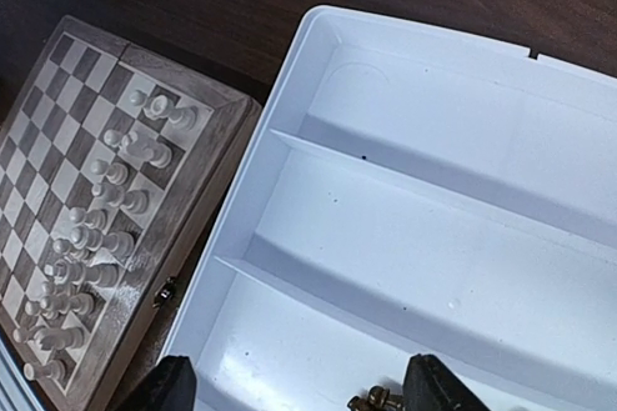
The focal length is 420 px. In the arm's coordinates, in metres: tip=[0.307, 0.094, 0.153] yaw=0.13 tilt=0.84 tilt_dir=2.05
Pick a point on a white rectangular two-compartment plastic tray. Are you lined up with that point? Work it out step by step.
White rectangular two-compartment plastic tray: pixel (451, 195)
Where the gripper would land if lowered straight down: (389, 336)
Error right in the picture ≈ 0.039 m
Error up in the picture ≈ 0.068 m
Picture right, in the arm's axes = (cos(yaw), sin(yaw)) = (cos(0.13), sin(0.13)) = (0.992, 0.130)
Picture up, in the arm's axes = (-sin(yaw), cos(yaw)) = (-0.130, 0.992)
Move = error right × picture right + error up × picture up = 0.039 × (0.992, 0.130) + 0.068 × (-0.130, 0.992) = (0.030, 0.073) m
New position = tip + move = (0.307, 0.094) + (0.030, 0.073) = (0.337, 0.167) m
Length of the move = √(0.030² + 0.073²) = 0.079 m
Lined up (within 0.02 m)? 0.079 ≥ 0.02, so no
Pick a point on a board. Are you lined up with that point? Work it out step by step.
Board: pixel (38, 176)
Where the gripper would land if lowered straight down: (389, 336)
Error right in the picture ≈ -0.294 m
Error up in the picture ≈ 0.122 m
Picture right, in the arm's axes = (cos(yaw), sin(yaw)) = (cos(0.13), sin(0.13)) = (0.992, 0.130)
Picture up, in the arm's axes = (-sin(yaw), cos(yaw)) = (-0.130, 0.992)
Move = error right × picture right + error up × picture up = -0.294 × (0.992, 0.130) + 0.122 × (-0.130, 0.992) = (-0.308, 0.083) m
New position = tip + move = (0.307, 0.094) + (-0.308, 0.083) = (-0.001, 0.177) m
Length of the move = √((-0.308)² + 0.083²) = 0.319 m
Lined up (within 0.02 m)? 0.319 ≥ 0.02, so no
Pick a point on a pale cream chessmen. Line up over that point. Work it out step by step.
Pale cream chessmen: pixel (54, 370)
Where the gripper would land if lowered straight down: (389, 336)
Error right in the picture ≈ -0.244 m
Error up in the picture ≈ -0.042 m
Picture right, in the arm's axes = (cos(yaw), sin(yaw)) = (cos(0.13), sin(0.13)) = (0.992, 0.130)
Picture up, in the arm's axes = (-sin(yaw), cos(yaw)) = (-0.130, 0.992)
Move = error right × picture right + error up × picture up = -0.244 × (0.992, 0.130) + (-0.042) × (-0.130, 0.992) = (-0.237, -0.073) m
New position = tip + move = (0.307, 0.094) + (-0.237, -0.073) = (0.070, 0.021) m
Length of the move = √((-0.237)² + (-0.073)²) = 0.248 m
Already lined up (within 0.02 m)? 0.248 ≥ 0.02, so no
